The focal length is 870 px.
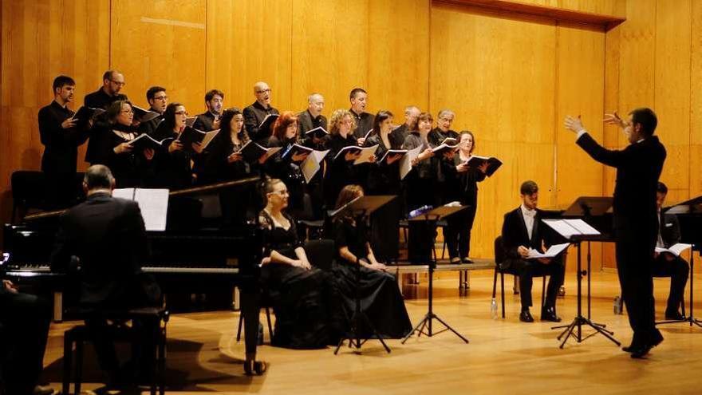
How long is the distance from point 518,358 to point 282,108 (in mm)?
5176

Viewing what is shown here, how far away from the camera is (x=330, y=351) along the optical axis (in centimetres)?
587

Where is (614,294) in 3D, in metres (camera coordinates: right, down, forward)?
(2.89, 1.06, 9.59)

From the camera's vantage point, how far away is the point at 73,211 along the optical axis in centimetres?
435

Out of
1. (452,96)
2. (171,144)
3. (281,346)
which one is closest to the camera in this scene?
(281,346)

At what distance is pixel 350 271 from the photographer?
6449mm

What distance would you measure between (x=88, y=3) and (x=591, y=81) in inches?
288

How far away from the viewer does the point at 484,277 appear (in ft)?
37.5

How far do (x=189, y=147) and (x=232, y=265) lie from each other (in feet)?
8.28

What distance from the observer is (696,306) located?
8648mm

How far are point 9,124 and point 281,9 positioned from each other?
330cm

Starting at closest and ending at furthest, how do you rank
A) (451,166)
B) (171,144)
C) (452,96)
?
(171,144) < (451,166) < (452,96)

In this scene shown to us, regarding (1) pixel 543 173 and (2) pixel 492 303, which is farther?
(1) pixel 543 173

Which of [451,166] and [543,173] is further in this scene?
[543,173]

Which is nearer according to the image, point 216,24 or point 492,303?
point 492,303

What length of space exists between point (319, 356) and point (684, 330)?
10.3 ft

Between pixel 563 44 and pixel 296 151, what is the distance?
648cm

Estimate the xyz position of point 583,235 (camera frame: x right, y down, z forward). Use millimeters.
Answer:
(1604, 264, 6031)

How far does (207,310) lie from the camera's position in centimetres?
783

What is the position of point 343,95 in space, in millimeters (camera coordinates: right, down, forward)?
(-91, -1223, 10477)

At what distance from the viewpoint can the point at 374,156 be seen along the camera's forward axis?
8.24m

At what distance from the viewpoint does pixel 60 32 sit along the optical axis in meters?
8.66

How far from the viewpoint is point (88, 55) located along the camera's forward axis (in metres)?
8.80
